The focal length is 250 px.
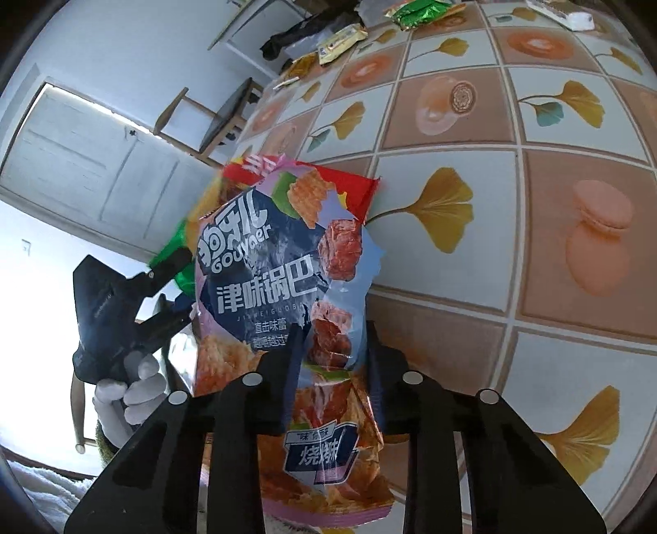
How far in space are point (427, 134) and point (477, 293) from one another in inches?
4.31

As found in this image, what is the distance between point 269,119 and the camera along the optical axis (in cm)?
33.7

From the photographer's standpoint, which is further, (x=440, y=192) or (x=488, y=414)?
(x=440, y=192)

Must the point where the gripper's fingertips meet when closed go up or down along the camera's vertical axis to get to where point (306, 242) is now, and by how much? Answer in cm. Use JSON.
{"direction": "up", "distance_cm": 5.0}

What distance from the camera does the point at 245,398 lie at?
6.7cm

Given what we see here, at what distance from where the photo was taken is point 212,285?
0.14 metres

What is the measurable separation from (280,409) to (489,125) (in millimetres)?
180

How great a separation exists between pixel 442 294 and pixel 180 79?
1998 millimetres

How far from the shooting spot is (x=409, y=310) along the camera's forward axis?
0.419 feet

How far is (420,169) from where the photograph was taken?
145mm

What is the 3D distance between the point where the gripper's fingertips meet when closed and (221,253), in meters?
0.08

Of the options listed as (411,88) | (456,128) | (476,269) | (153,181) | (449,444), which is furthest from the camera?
(153,181)

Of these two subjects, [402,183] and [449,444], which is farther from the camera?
[402,183]

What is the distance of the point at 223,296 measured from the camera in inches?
5.37

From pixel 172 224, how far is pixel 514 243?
2.02 m

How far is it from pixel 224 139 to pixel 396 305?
129.5cm

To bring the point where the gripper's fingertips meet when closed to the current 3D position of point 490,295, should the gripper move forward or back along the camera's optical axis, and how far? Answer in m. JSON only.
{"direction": "back", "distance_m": 0.027}

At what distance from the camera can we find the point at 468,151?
125mm

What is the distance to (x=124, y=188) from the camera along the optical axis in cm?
127.4

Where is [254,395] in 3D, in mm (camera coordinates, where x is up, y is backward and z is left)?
(-39, -71, 25)

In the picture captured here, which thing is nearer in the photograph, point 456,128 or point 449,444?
point 449,444

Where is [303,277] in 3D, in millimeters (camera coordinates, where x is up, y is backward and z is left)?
(-3, -119, 15)

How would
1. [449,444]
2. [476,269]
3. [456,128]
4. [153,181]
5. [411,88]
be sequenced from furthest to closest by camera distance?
[153,181]
[411,88]
[456,128]
[476,269]
[449,444]

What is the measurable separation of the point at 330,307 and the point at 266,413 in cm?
5.5

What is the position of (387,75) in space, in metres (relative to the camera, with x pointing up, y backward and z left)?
(0.191, -0.192, -0.051)

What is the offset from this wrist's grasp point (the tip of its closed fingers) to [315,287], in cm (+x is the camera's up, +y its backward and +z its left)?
(2.9, 1.4, 1.0)

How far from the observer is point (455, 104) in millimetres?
135
